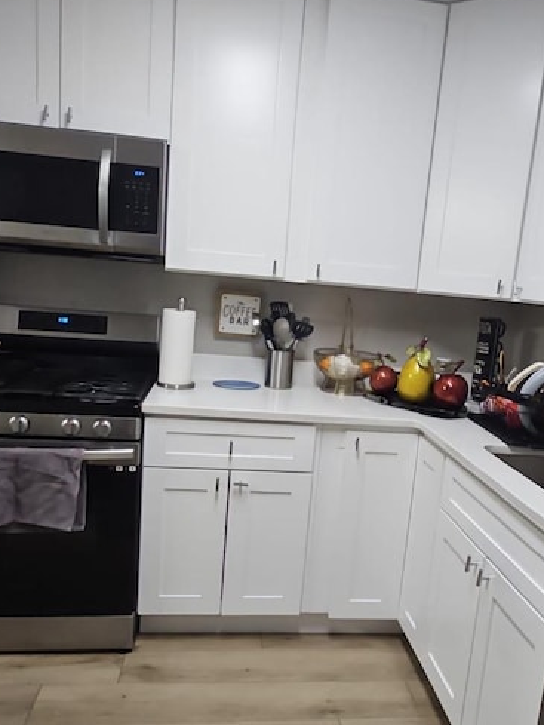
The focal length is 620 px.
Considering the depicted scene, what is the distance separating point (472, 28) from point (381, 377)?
1373 mm

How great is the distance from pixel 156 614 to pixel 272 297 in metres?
1.43

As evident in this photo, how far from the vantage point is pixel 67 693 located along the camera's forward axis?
206cm

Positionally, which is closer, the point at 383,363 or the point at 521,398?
the point at 521,398

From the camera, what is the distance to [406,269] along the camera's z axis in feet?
8.35

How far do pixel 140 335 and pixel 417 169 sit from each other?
53.0 inches

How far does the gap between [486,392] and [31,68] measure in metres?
2.14

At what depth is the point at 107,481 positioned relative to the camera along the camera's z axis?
7.15 feet

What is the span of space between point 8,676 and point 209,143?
2056mm

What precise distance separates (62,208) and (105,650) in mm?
1637

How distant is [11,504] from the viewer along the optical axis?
2.11m

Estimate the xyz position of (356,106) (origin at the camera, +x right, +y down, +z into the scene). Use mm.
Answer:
(333, -989, 2444)

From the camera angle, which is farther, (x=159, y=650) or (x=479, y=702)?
(x=159, y=650)

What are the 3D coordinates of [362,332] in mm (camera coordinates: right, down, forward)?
(428, -134, 2888)

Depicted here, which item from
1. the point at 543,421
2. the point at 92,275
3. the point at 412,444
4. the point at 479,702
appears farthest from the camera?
the point at 92,275

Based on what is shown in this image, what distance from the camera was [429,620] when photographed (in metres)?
2.09

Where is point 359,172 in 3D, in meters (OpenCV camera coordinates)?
(0.35, -0.75, 2.48)

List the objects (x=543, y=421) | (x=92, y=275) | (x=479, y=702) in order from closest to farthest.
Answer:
(x=479, y=702) → (x=543, y=421) → (x=92, y=275)

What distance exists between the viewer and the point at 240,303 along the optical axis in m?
2.80

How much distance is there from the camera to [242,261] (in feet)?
8.23

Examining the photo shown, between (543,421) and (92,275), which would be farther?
(92,275)

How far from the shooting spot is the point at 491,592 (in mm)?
1634

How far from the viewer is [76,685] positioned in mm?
2100
